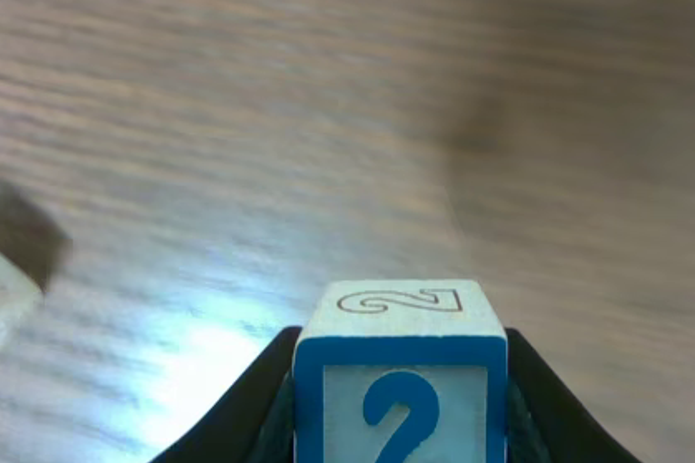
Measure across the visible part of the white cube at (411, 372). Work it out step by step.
Actual span: about 3.0 cm
Opposite edges: (294, 372), (506, 372)
Span in the image = 506 - 294 = 212 px
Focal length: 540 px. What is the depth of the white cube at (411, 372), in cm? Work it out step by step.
Depth = focal length * actual span / span in the image = 540 * 3.0 / 212 = 7.6 cm
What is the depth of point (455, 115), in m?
0.162
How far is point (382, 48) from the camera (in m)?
0.162
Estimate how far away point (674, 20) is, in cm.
15.8
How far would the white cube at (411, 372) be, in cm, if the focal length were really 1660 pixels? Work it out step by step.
Depth = focal length * actual span / span in the image = 1660 * 3.0 / 212 = 23.5 cm
